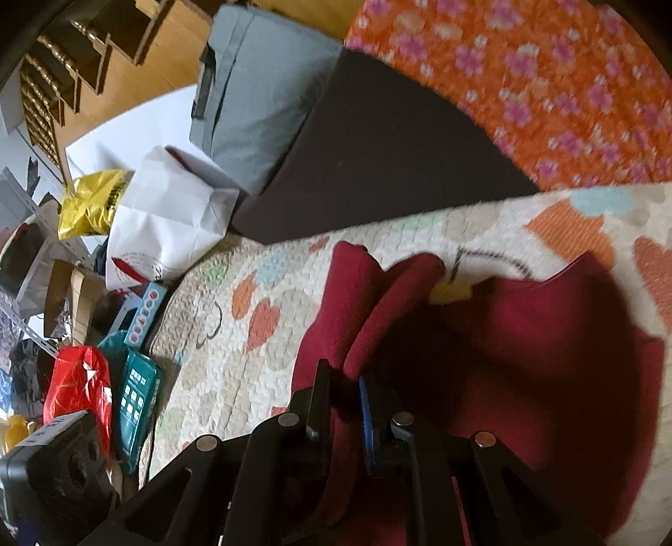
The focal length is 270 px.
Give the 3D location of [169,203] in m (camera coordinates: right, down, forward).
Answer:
(-0.421, -0.186, 0.566)

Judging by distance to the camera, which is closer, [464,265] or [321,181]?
[464,265]

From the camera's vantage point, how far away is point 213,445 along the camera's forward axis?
5.8 cm

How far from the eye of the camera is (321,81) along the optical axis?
29.2 cm

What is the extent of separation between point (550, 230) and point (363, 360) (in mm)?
248

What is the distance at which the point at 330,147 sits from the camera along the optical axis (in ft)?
1.16

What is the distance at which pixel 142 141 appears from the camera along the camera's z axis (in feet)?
1.97

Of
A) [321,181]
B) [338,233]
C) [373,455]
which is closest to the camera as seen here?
[373,455]

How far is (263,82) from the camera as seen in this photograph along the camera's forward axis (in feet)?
1.07

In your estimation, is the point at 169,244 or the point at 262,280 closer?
the point at 262,280

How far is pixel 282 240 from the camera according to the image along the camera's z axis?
0.59m

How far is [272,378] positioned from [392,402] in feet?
1.02

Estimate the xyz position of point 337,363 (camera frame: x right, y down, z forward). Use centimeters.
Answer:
(0.0, 3.8, 10.7)

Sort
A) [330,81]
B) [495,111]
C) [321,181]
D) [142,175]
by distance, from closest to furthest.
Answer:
[495,111] < [330,81] < [321,181] < [142,175]

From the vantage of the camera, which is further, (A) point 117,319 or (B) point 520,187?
(A) point 117,319

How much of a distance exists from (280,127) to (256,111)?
52mm

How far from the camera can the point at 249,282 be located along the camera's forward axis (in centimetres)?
53.7

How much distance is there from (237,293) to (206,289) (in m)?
0.17

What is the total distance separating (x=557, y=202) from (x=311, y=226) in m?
0.41

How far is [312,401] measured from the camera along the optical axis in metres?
0.09

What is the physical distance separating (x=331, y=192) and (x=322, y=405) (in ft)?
1.25

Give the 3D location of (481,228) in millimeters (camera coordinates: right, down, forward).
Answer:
(166, -55, 271)

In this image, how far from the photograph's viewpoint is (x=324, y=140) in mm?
348
